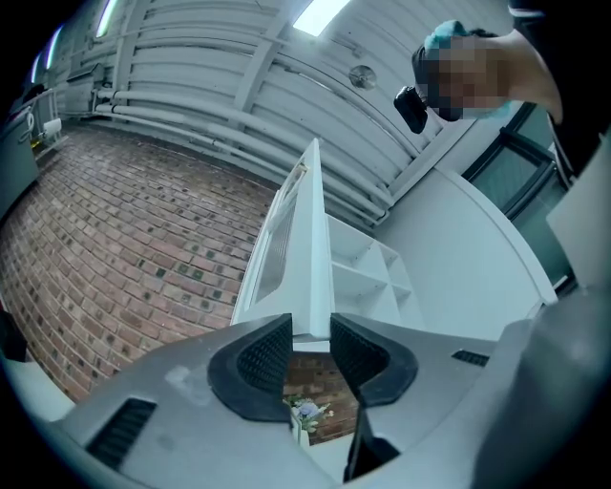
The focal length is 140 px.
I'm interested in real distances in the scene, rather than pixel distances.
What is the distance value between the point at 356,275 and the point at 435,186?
1.414 m

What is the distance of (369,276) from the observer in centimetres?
64.8

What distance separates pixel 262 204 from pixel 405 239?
4.657ft

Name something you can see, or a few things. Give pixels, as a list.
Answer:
- door [311, 247]

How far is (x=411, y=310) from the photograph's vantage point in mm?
747

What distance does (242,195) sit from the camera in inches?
38.41

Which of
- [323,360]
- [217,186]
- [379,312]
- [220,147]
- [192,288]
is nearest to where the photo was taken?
[192,288]

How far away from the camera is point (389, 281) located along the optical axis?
2.345ft

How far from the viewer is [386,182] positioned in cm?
159.6

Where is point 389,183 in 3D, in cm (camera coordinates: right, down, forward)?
(103.4, -75.9, 159.9)

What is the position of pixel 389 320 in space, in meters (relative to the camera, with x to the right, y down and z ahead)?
(0.409, 0.378, 0.605)

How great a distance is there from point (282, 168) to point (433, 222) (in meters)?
1.503

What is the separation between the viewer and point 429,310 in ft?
2.950

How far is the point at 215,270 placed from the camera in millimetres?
594

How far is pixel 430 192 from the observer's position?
1.189 m

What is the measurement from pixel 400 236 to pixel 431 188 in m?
0.621

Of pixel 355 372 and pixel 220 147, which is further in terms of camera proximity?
pixel 220 147
